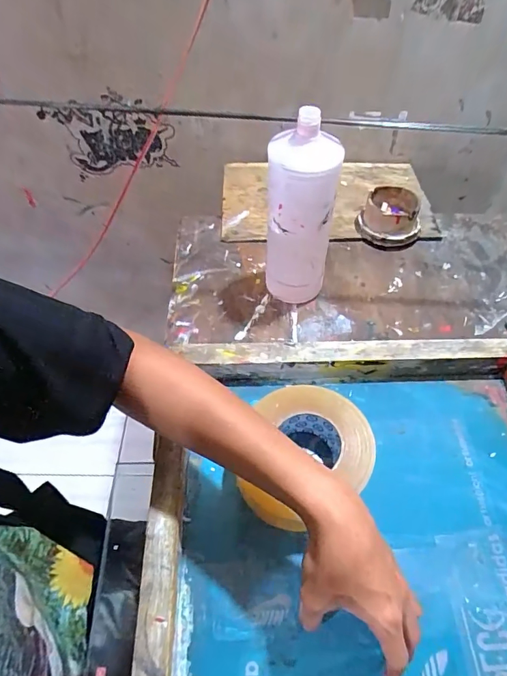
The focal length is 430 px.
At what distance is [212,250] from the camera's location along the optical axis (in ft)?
2.280

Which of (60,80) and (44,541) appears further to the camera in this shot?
(60,80)

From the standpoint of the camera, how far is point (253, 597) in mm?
390

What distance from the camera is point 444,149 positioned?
2.686ft

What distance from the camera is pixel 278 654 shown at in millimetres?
360

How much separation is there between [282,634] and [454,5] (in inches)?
33.53

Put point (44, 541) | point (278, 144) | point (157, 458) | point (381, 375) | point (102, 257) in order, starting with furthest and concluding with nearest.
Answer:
point (102, 257), point (381, 375), point (278, 144), point (157, 458), point (44, 541)

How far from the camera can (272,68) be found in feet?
2.726

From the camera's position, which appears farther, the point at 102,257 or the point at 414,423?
the point at 102,257

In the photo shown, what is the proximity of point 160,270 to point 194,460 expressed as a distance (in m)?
0.689

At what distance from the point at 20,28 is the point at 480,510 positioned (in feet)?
3.159

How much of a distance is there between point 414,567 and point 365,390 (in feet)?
0.680

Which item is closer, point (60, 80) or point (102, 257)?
point (60, 80)

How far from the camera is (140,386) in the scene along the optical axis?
0.355m

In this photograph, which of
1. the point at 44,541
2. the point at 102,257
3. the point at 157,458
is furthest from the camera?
the point at 102,257

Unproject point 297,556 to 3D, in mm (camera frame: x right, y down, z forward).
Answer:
(45, 224, 413)

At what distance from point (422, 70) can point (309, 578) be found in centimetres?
87.7

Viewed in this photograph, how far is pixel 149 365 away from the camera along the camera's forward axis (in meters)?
0.364

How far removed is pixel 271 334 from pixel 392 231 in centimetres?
26.2

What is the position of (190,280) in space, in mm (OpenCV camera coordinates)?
(-92, -81, 654)

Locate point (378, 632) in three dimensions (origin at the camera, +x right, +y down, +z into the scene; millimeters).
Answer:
(94, 222, 296)

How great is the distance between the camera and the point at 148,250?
1.042 metres

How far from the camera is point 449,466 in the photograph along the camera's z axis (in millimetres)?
475
